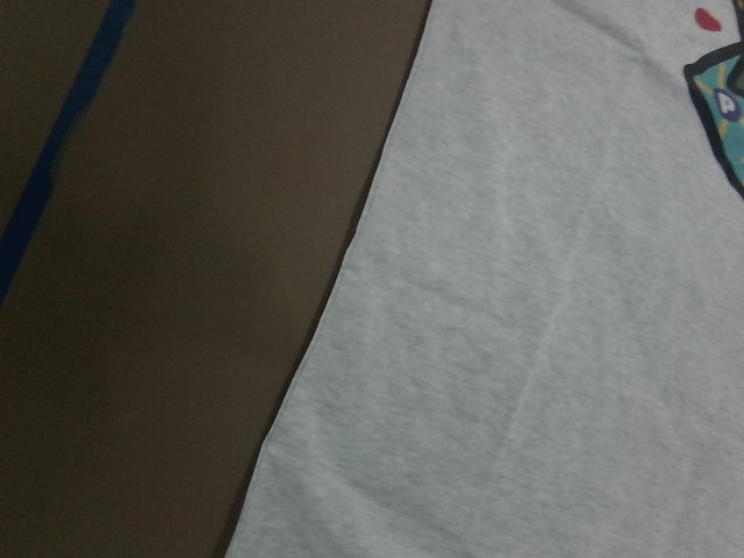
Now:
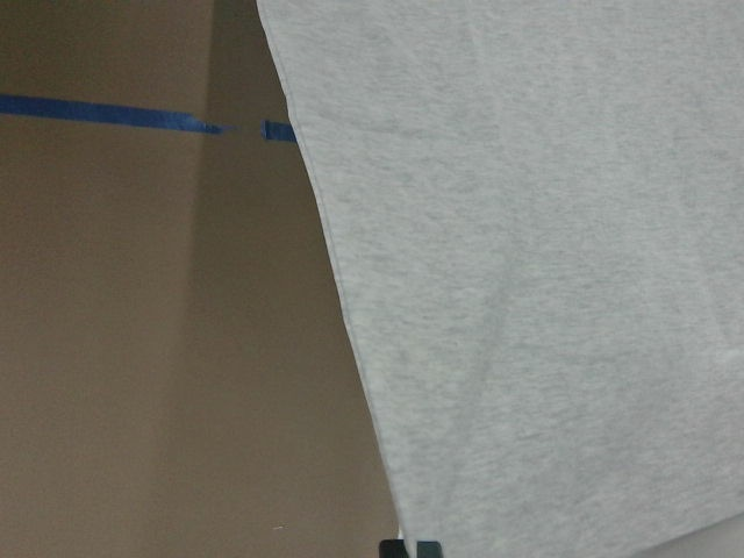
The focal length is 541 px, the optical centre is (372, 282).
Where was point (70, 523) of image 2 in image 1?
out of view
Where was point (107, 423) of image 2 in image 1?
out of view
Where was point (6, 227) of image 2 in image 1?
out of view
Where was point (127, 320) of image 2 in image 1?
out of view
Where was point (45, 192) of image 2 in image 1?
out of view
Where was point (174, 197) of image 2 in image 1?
out of view
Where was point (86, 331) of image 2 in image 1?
out of view
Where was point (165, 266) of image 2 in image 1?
out of view
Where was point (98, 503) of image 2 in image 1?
out of view
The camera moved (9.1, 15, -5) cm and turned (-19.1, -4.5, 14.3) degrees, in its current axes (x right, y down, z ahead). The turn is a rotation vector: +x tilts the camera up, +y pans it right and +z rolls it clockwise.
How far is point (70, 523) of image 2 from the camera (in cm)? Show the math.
Match in image 1: out of view, so can't triangulate
Estimated depth ≈ 29.7 cm
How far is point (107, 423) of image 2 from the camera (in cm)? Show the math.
Match in image 1: out of view, so can't triangulate
Estimated depth ≈ 30.1 cm
